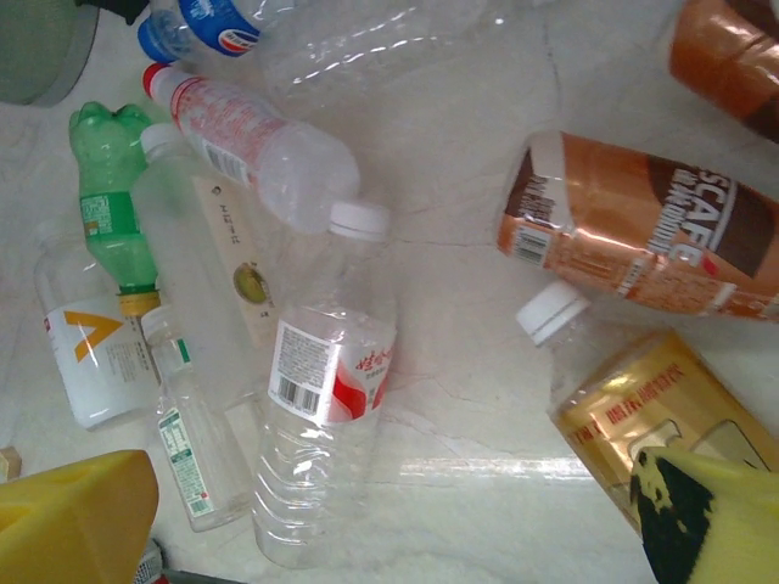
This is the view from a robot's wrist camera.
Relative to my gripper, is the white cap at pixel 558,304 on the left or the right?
Right.

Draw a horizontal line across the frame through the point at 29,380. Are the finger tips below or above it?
Below.

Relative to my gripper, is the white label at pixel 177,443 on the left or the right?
Left.

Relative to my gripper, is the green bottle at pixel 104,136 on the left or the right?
Left.

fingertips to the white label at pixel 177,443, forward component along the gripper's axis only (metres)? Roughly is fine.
0.18 metres.

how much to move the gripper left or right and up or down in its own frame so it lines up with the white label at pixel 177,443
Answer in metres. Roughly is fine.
Left by 0.15 metres; down by 0.17 metres.

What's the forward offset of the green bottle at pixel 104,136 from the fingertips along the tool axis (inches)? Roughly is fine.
12 inches.

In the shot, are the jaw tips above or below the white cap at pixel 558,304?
Below.

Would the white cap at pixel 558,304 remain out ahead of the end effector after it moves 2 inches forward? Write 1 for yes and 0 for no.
1

